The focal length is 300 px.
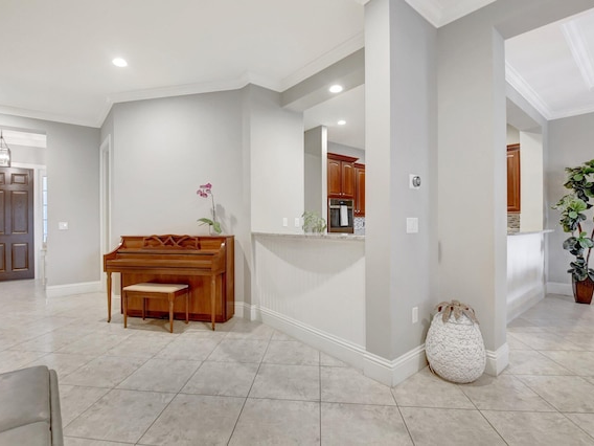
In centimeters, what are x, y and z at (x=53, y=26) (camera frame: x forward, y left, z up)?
(252, 211, 170)

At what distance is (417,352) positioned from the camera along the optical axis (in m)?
2.29

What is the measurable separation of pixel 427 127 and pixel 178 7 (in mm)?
2189

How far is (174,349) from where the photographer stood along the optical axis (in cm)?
263

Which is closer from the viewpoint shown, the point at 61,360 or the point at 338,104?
the point at 61,360

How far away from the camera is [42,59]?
3018 mm

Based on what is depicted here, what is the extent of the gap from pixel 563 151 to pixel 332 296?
4.59 meters

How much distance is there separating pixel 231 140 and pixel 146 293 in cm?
194

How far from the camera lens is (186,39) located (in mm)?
2746

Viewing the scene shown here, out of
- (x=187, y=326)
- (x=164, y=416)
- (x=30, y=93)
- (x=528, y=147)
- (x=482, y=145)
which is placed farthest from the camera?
(x=528, y=147)

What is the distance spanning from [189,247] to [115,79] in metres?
2.19

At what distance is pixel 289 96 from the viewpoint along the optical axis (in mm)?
3545

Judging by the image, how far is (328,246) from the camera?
8.47ft

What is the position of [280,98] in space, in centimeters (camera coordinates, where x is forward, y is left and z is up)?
(366, 20, 152)

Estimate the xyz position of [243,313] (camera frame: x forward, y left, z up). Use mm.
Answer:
(3507, 641, -1069)

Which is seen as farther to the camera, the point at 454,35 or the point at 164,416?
the point at 454,35

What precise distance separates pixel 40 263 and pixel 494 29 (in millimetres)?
8003

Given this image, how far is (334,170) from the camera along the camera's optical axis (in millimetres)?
5458

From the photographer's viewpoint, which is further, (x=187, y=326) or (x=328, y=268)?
(x=187, y=326)

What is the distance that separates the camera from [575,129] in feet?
14.9

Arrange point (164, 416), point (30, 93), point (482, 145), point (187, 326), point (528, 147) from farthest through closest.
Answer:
point (528, 147) > point (30, 93) > point (187, 326) > point (482, 145) > point (164, 416)

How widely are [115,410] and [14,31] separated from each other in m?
3.26

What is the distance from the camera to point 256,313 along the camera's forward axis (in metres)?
3.41
